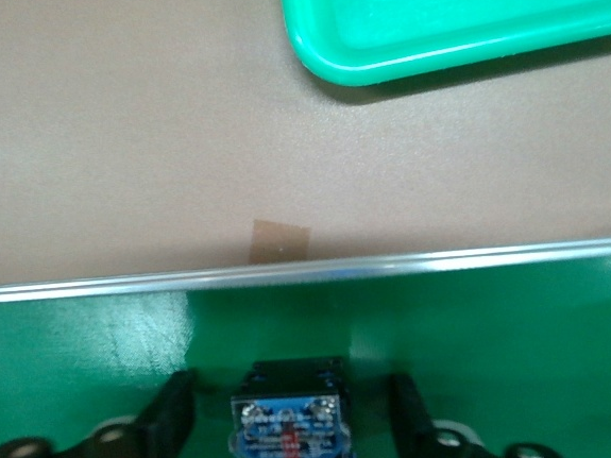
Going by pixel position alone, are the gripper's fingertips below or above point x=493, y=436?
above
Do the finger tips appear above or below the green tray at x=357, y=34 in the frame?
below
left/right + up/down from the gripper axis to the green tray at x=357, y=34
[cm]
2.8 cm right, 15.3 cm up
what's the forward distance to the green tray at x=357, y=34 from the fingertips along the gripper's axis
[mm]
48 mm
